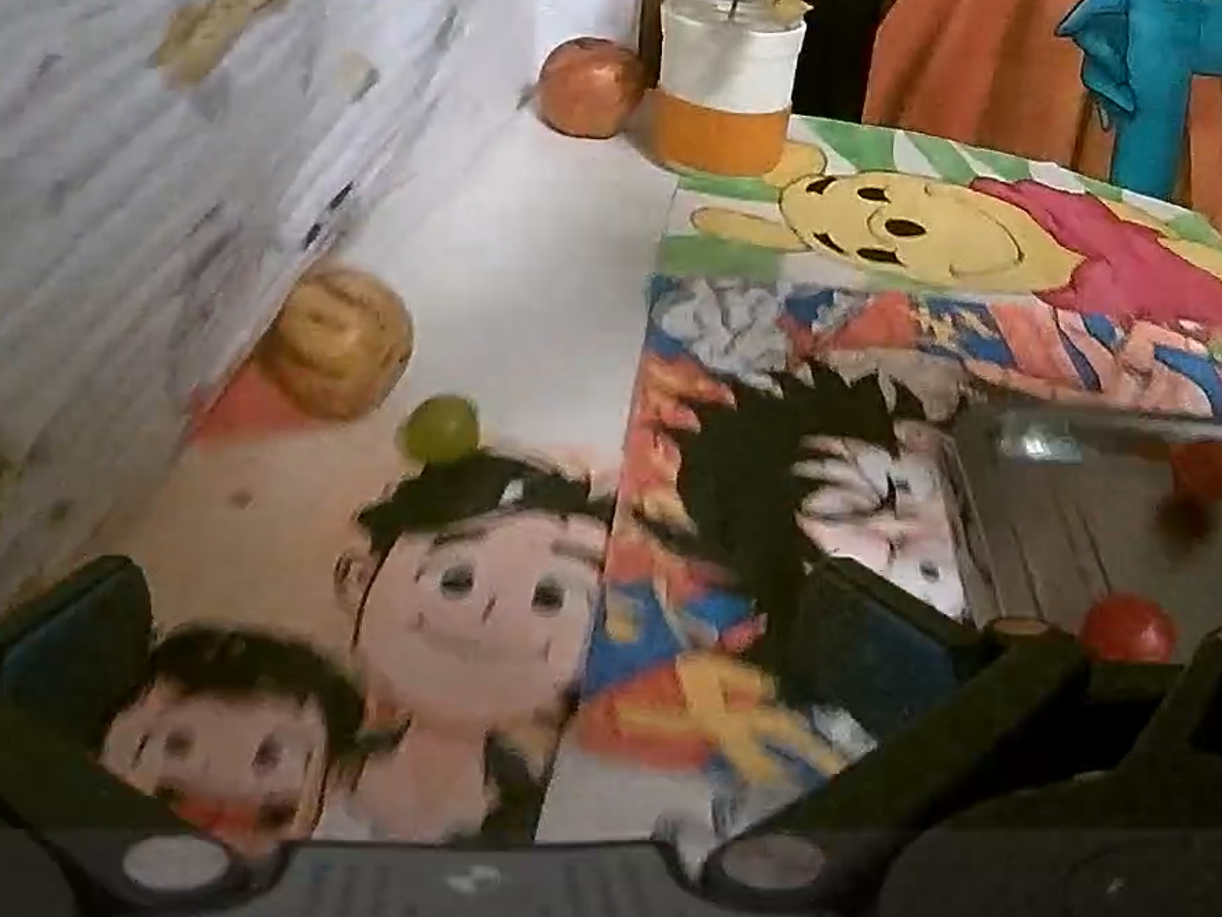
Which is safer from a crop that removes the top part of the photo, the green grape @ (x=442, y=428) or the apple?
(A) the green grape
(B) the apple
(A)
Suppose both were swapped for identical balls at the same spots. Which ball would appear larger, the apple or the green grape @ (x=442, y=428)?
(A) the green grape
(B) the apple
(A)
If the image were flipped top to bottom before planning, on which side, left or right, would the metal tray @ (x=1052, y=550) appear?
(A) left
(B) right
(B)
